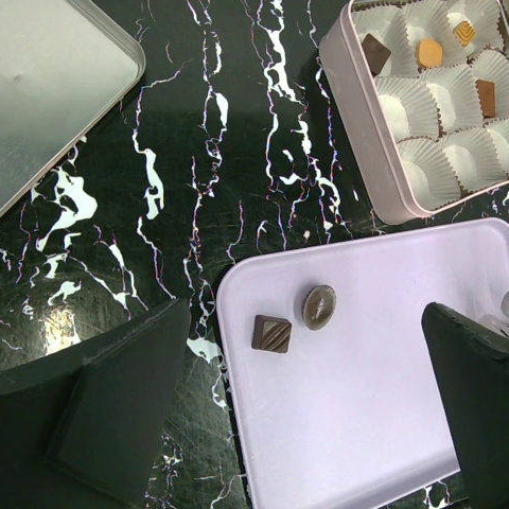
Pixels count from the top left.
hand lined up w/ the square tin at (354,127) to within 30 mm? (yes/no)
no
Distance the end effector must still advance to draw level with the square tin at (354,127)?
0.233 m
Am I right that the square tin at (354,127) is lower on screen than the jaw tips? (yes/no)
no
